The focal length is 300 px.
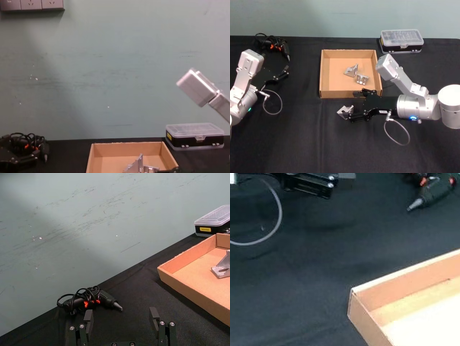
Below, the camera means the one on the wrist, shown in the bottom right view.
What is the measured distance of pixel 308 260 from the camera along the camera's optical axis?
0.363m

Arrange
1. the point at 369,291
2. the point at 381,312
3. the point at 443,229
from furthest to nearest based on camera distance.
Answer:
the point at 443,229, the point at 381,312, the point at 369,291

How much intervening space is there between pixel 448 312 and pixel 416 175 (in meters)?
0.256

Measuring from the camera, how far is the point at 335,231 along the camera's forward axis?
411mm

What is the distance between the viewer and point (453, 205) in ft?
1.588

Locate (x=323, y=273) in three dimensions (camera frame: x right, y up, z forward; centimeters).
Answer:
(-2.6, -1.7, 34.9)

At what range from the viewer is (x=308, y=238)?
39.4cm

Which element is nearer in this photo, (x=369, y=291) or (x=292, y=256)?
(x=369, y=291)

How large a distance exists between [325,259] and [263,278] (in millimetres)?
80

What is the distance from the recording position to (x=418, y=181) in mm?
505

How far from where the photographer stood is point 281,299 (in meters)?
0.314

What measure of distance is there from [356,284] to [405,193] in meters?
0.221

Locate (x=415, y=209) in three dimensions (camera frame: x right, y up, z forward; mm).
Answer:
(101, 73, 469)

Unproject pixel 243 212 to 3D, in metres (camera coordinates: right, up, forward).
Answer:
(-0.146, 0.067, 0.422)

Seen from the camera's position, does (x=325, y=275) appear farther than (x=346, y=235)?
No

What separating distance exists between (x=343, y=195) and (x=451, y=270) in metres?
0.209

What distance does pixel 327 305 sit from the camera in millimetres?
315

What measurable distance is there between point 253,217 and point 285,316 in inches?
7.12

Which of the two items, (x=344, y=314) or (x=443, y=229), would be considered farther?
(x=443, y=229)

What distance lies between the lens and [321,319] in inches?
11.80

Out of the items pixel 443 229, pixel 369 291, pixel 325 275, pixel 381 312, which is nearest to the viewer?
pixel 369 291

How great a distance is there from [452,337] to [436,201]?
0.802ft

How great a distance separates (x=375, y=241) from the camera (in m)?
0.402
